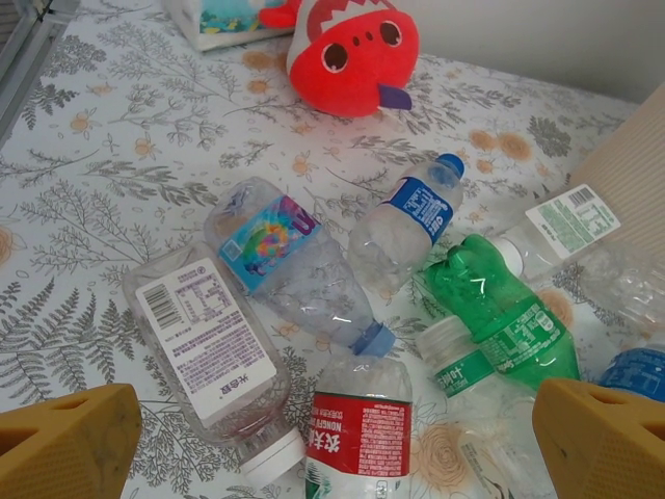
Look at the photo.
Suppose the left side of the image were blacked out. Would the green bottle at column 521, row 337 be hidden?
Answer: no
To place a caption next to the green bottle at column 521, row 337 inside the gap between the green bottle at column 521, row 337 and the gripper, should it sit to the right or left of the green bottle at column 521, row 337?
Answer: left
